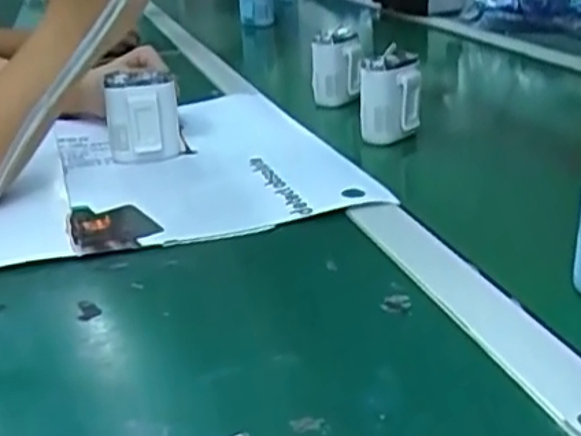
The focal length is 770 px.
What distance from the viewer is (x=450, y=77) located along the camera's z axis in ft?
4.718

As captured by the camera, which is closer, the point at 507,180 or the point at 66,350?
the point at 66,350

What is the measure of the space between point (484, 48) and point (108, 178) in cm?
80.5

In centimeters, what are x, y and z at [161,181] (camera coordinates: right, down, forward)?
(-12.9, -3.6, 77.1)

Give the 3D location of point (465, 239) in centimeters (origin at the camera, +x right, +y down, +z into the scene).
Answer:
(34.3, 4.2, 152.5)

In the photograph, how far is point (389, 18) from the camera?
1.566 m

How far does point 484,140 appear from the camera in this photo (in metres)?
1.411

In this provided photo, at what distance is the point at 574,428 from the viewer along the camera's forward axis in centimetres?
36.2

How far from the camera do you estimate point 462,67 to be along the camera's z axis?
1.391 meters

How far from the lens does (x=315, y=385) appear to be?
1.319 ft

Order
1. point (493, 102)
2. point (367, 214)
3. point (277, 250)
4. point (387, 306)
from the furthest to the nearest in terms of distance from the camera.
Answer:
point (493, 102) → point (367, 214) → point (277, 250) → point (387, 306)

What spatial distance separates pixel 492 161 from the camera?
1441 millimetres

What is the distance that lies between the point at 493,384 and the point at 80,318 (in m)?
0.250

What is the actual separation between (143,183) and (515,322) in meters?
0.384

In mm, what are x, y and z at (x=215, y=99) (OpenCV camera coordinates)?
(-87, -139, 906)

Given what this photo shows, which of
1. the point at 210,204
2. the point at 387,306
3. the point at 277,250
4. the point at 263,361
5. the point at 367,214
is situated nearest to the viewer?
the point at 263,361

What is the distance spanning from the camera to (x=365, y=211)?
2.001 feet

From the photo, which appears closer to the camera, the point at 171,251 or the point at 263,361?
the point at 263,361

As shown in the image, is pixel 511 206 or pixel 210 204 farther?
pixel 511 206

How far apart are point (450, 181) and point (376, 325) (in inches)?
41.32

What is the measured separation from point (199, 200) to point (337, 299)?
1.041 ft

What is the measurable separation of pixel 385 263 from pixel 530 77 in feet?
2.841

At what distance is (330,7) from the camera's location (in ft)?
6.634
